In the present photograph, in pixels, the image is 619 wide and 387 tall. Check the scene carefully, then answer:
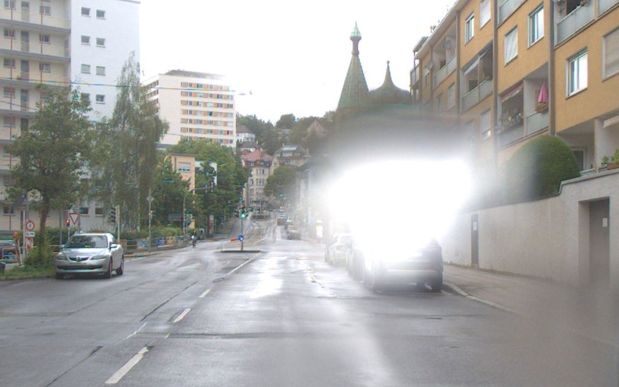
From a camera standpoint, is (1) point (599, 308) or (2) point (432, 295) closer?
(1) point (599, 308)

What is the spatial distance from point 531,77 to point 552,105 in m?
4.95

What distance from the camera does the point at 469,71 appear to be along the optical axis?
48.9 metres

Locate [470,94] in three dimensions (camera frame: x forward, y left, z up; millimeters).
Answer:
(52759, -8926, 5243)

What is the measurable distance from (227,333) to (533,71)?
1109 inches

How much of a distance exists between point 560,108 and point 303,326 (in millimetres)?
23350

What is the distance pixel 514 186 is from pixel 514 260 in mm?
2572

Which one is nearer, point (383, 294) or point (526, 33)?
point (383, 294)

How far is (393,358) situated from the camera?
38.0ft

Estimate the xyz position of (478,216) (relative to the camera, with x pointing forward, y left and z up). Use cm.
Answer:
(3538, -629, -80)

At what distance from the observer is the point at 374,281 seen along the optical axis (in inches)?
1008

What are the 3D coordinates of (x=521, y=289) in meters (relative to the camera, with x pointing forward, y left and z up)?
(23.82, -5.35, -2.30)

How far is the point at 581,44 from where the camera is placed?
33.6 meters

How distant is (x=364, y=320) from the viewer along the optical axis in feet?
54.3

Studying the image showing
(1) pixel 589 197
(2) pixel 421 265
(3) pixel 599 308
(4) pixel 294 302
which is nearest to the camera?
(3) pixel 599 308

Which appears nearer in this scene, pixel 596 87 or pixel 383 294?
pixel 383 294

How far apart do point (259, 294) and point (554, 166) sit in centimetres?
1236

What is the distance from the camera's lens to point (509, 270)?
3066 centimetres

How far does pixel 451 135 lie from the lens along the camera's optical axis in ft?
195

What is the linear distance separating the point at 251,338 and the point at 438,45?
51.4 m

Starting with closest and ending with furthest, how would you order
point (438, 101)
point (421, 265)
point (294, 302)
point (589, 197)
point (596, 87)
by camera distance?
point (294, 302) < point (589, 197) < point (421, 265) < point (596, 87) < point (438, 101)

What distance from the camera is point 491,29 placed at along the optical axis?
47.5 meters

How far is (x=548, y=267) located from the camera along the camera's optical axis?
1032 inches
